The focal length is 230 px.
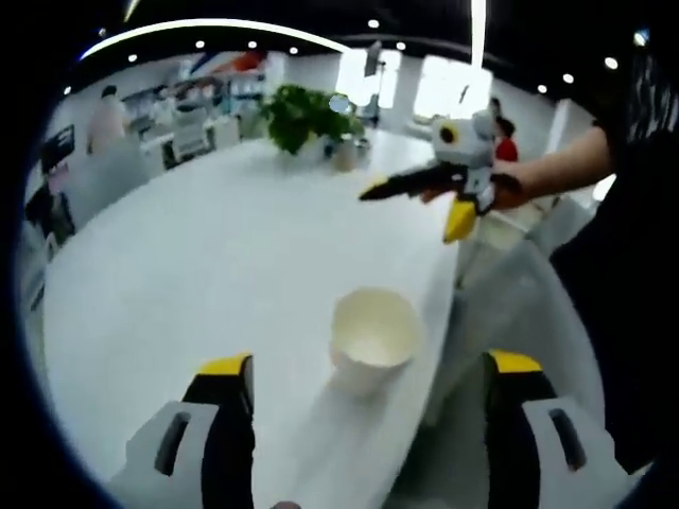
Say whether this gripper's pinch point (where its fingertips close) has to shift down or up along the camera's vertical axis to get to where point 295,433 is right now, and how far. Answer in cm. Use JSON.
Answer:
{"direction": "down", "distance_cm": 12.8}

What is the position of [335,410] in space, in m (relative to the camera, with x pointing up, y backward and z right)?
(-0.161, -0.204, -0.029)

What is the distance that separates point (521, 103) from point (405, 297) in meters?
5.583

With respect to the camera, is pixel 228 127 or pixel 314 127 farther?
pixel 228 127

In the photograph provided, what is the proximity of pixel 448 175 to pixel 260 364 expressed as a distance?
1.135 ft

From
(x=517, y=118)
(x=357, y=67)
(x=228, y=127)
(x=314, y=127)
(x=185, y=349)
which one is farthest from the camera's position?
(x=357, y=67)

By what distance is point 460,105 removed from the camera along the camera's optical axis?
214.4 centimetres

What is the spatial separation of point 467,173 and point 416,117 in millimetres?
5243

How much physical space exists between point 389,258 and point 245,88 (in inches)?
226.47

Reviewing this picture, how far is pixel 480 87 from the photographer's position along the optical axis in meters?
3.290

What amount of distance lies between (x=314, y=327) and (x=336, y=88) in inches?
232.66

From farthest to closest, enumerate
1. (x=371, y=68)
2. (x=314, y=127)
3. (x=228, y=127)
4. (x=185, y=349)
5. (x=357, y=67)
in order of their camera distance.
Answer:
1. (x=357, y=67)
2. (x=228, y=127)
3. (x=371, y=68)
4. (x=314, y=127)
5. (x=185, y=349)

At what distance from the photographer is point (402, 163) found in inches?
37.00

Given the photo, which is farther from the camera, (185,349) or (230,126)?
(230,126)

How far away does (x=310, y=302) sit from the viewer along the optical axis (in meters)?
0.313

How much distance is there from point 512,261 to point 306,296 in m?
0.306

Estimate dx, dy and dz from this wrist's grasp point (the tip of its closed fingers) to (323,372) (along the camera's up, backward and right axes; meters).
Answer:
(-0.079, -0.113, -0.043)

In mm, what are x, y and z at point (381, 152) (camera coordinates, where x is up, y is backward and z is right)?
(558, -1060, 98)

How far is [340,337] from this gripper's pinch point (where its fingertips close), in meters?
0.034

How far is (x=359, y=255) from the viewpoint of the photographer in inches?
16.08

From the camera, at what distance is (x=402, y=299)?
18.8 cm

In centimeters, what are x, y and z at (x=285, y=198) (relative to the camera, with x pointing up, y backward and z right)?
(16.0, -54.1, -19.6)

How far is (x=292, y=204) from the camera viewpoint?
1.710 ft

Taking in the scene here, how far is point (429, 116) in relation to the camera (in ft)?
13.647

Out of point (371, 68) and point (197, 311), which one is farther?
point (371, 68)

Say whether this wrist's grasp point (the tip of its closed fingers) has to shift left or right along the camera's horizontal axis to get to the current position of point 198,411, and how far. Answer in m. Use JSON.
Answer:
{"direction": "left", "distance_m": 0.058}

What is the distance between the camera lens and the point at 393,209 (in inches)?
22.33
